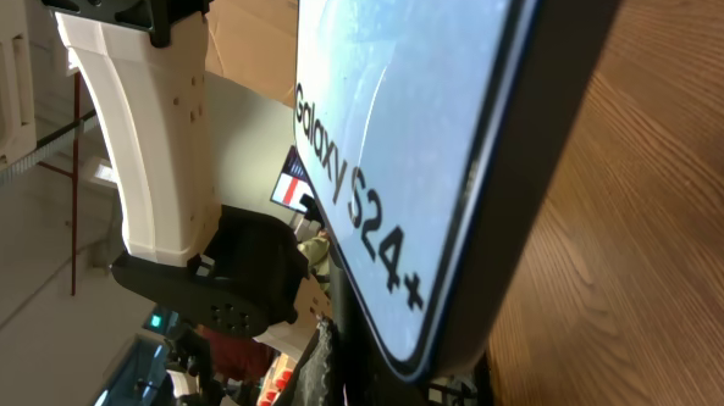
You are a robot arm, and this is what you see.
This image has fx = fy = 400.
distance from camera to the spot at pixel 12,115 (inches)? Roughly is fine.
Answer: 100 in or so.
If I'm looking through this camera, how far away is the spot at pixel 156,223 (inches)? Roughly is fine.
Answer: Close to 11 in.
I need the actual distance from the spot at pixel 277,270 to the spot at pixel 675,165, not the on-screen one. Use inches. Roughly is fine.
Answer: About 16 in.
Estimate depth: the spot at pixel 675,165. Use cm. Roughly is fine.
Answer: Roughly 41 cm.
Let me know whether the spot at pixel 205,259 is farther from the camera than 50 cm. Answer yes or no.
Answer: No
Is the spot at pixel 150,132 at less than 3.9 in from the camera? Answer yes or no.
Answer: No
